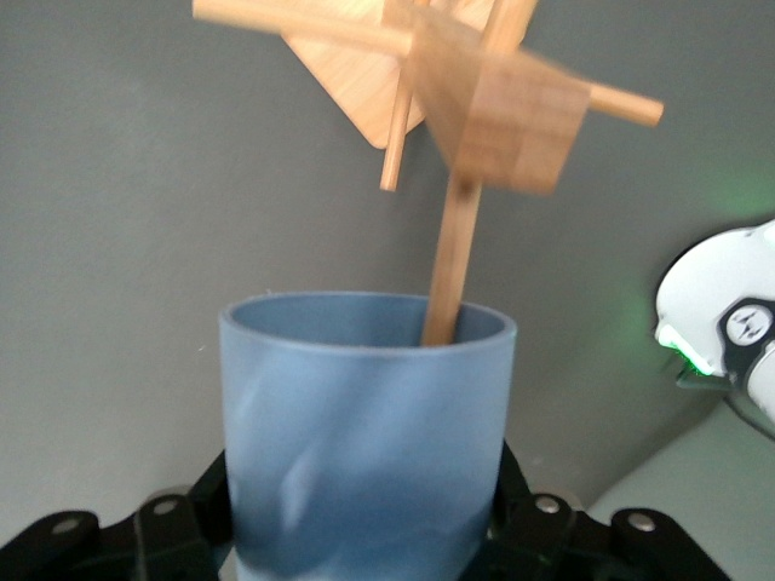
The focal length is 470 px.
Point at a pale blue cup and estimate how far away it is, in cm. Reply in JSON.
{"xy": [365, 435], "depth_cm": 9.4}
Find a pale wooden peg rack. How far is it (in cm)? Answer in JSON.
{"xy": [504, 111], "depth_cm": 9.4}
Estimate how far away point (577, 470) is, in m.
0.753
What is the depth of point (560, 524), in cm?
10.3
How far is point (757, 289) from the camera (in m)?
0.449
